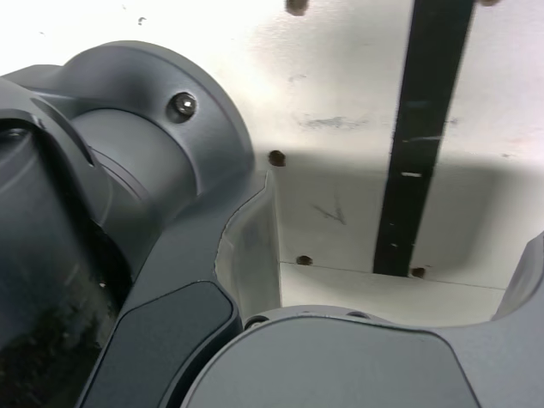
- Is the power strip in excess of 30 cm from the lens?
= Power strip not visible.
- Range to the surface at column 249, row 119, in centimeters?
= 15.4
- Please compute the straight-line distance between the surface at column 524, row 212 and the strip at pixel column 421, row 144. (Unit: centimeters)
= 6.0
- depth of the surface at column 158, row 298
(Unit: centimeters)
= 7.2
